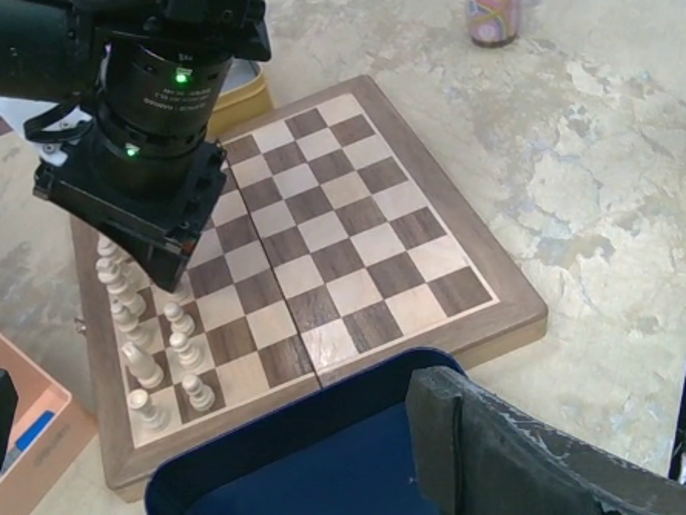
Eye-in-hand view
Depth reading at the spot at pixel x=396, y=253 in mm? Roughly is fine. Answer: Estimated at 458 mm.
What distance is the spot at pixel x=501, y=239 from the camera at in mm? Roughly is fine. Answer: It's about 483 mm away.
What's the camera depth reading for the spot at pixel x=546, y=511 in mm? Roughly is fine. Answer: Roughly 90 mm from the viewpoint.
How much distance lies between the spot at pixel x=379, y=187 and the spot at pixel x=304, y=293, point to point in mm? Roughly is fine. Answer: Best guess: 108 mm.
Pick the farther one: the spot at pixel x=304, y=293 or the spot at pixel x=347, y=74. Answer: The spot at pixel x=347, y=74, I'd say.
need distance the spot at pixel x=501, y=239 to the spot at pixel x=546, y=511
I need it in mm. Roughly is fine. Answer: Straight line: 404 mm.
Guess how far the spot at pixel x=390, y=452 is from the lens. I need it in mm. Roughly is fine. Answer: Approximately 390 mm.
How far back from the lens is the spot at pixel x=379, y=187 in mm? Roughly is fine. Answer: That's 502 mm.
